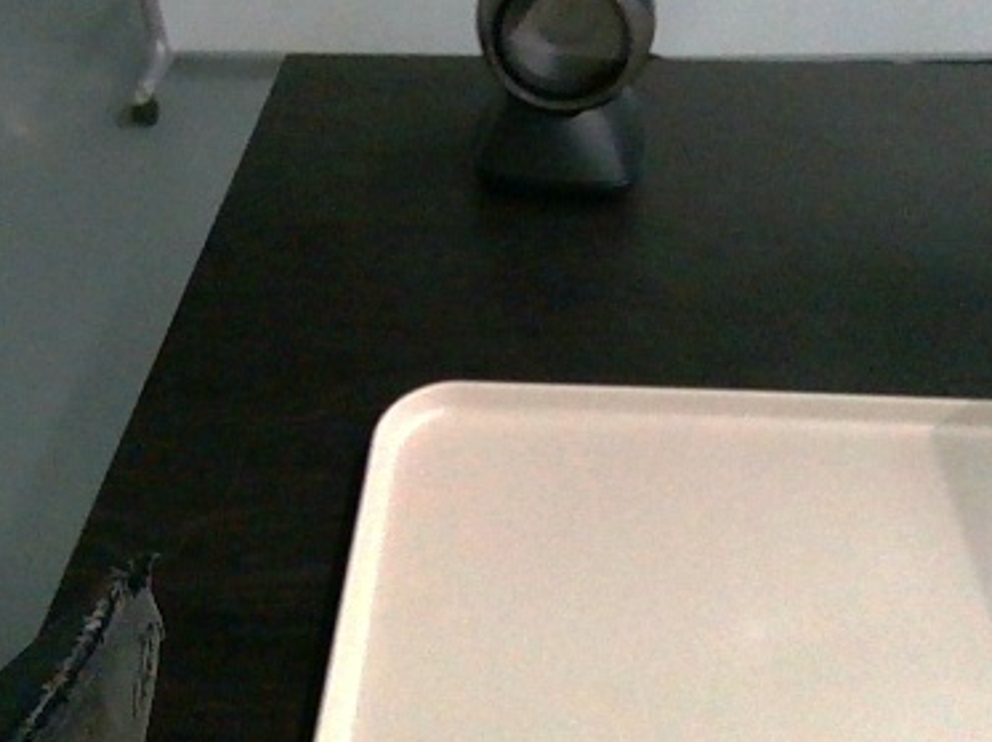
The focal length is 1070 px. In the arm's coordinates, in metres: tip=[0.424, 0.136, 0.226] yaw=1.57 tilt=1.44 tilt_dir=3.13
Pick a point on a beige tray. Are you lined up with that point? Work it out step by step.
Beige tray: at (730, 668)
Going straight down, the gripper lands: below the image
Gap right in the image ~ 0.076 m
Gap up in the image ~ 0.160 m
Image right, in the arm's axes = (cos(yaw), sin(yaw)) = (cos(1.57), sin(1.57)) = (0.001, 1.000)
Image up, in the arm's axes = (-sin(yaw), cos(yaw)) = (-1.000, 0.001)
Move = gap right * image right + gap up * image up = 0.076 * (0.001, 1.000) + 0.160 * (-1.000, 0.001) = (-0.160, 0.076) m
Target = tip + move = (0.424, 0.136) + (-0.160, 0.076) = (0.264, 0.212) m
Length of the move = sqrt((-0.160)**2 + 0.076**2) = 0.177 m
Lined up (within 0.02 m)? 0.177 >= 0.02, so no
